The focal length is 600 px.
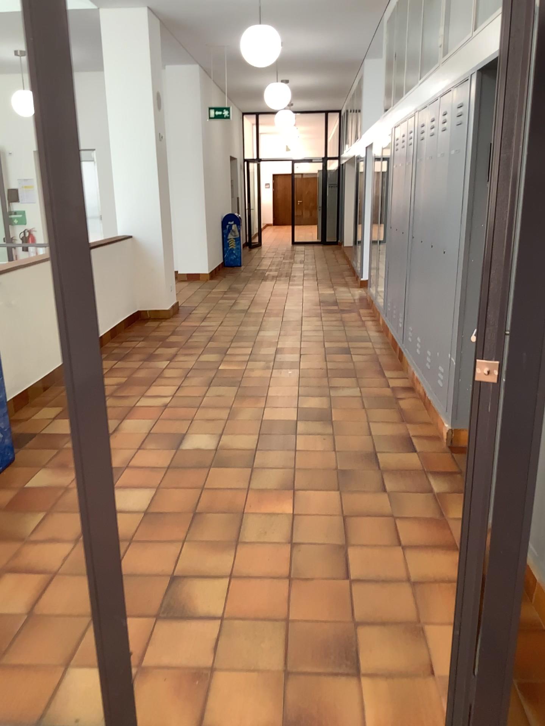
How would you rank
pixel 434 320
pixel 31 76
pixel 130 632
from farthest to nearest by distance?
pixel 434 320 > pixel 130 632 > pixel 31 76

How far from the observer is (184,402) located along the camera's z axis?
4.53 metres

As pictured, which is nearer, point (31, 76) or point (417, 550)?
point (31, 76)

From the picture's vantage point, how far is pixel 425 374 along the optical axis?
449 centimetres

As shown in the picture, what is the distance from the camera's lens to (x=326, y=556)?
2.65 metres

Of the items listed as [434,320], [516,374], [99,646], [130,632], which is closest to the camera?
[516,374]

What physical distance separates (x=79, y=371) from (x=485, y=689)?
4.40ft

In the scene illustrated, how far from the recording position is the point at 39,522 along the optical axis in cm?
296

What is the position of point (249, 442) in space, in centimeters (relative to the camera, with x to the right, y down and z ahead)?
(-14, 56, 383)

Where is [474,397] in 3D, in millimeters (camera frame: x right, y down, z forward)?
(481, 100, 1431)

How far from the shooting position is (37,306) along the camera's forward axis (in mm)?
4762

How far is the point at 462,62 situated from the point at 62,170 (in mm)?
2936

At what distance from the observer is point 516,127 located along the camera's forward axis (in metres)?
1.24

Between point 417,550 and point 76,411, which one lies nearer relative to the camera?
point 76,411

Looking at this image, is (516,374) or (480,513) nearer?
(516,374)

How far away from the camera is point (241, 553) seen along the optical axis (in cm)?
268

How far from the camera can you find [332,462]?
356 centimetres

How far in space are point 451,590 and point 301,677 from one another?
29.5 inches

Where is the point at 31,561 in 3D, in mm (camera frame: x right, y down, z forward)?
(-1060, 913, 2664)

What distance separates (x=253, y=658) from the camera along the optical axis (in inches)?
82.0

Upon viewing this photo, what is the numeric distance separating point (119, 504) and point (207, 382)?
6.26 feet

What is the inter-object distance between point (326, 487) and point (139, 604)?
4.06 feet

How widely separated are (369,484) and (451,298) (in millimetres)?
1306
